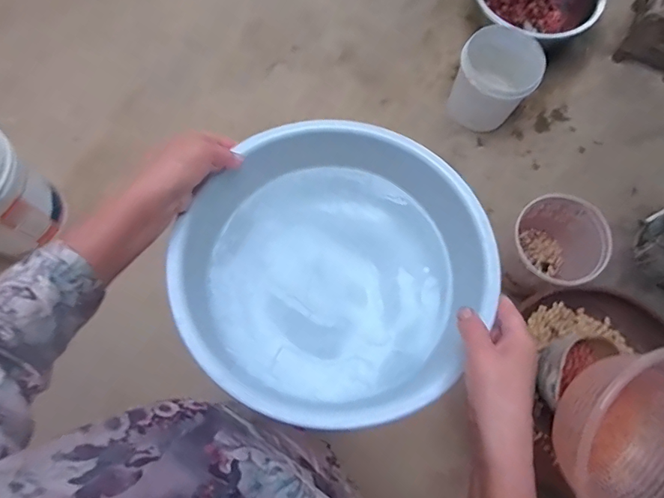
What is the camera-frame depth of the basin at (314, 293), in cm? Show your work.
Edges: (165, 274), (501, 274)
Real span across the view ≈ 35.7 cm
Span in the image = 501 - 165 = 336 px
Focal length ≈ 450 px
Depth = focal length · real span / span in the image = 450 · 35.7 / 336 = 47.8 cm
